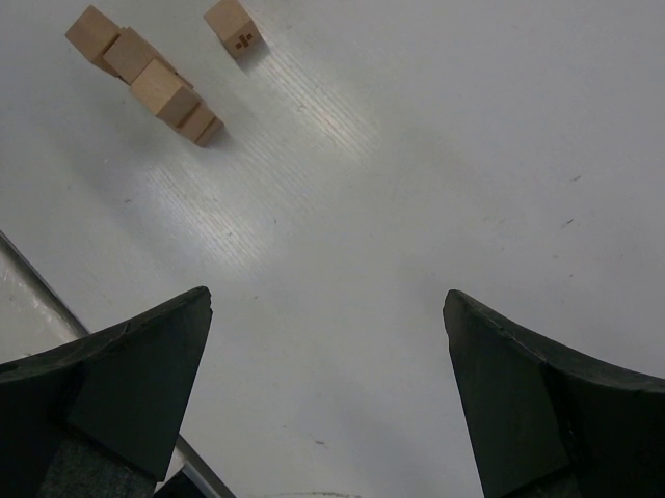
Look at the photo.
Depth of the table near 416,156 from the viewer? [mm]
339 mm

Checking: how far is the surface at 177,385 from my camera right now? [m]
0.120 m

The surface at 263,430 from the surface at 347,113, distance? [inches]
11.1 in

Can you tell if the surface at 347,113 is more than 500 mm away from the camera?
no

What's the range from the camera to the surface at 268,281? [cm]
35.3 cm

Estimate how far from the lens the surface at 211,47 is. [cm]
35.4 cm

